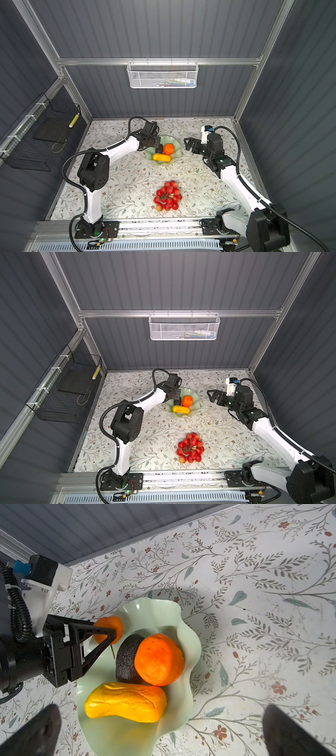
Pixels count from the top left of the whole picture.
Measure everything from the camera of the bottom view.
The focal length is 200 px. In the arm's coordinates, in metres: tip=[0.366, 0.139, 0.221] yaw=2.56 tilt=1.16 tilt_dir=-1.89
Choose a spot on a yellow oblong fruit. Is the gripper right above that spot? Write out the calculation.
Yellow oblong fruit: pixel (126, 702)
Where the gripper would land: (250, 739)
Offset right in the image ≈ -0.147 m
Offset up in the image ≈ 0.045 m
Image right, in the arm's axes = (cos(yaw), sin(yaw)) = (cos(2.56), sin(2.56)) = (-0.836, 0.549)
Image up, in the arm's axes = (-sin(yaw), cos(yaw)) = (-0.549, -0.836)
Move = offset right × image right + offset up × image up = -0.147 × (-0.836, 0.549) + 0.045 × (-0.549, -0.836) = (0.098, -0.118) m
Target = tip + move = (0.366, 0.139) + (0.098, -0.118) = (0.464, 0.021) m
Distance to move = √(0.098² + (-0.118)²) = 0.153 m
Lined up (within 0.02 m)? 0.153 ≥ 0.02, so no
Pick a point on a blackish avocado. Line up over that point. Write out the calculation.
Blackish avocado: pixel (129, 658)
Where the gripper would land: (250, 739)
Offset right in the image ≈ -0.154 m
Offset up in the image ≈ 0.109 m
Image right, in the arm's axes = (cos(yaw), sin(yaw)) = (cos(2.56), sin(2.56)) = (-0.836, 0.549)
Image up, in the arm's axes = (-sin(yaw), cos(yaw)) = (-0.549, -0.836)
Move = offset right × image right + offset up × image up = -0.154 × (-0.836, 0.549) + 0.109 × (-0.549, -0.836) = (0.069, -0.176) m
Target = tip + move = (0.366, 0.139) + (0.069, -0.176) = (0.435, -0.037) m
Distance to move = √(0.069² + (-0.176)²) = 0.189 m
Lined up before moving (within 0.02 m)? 0.189 ≥ 0.02, so no
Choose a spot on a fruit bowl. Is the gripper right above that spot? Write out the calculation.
Fruit bowl: pixel (149, 618)
Where the gripper would land: (250, 739)
Offset right in the image ≈ -0.123 m
Offset up in the image ≈ 0.175 m
Image right, in the arm's axes = (cos(yaw), sin(yaw)) = (cos(2.56), sin(2.56)) = (-0.836, 0.549)
Image up, in the arm's axes = (-sin(yaw), cos(yaw)) = (-0.549, -0.836)
Move = offset right × image right + offset up × image up = -0.123 × (-0.836, 0.549) + 0.175 × (-0.549, -0.836) = (0.007, -0.214) m
Target = tip + move = (0.366, 0.139) + (0.007, -0.214) = (0.373, -0.075) m
Distance to move = √(0.007² + (-0.214)²) = 0.214 m
Lined up (within 0.02 m)? 0.214 ≥ 0.02, so no
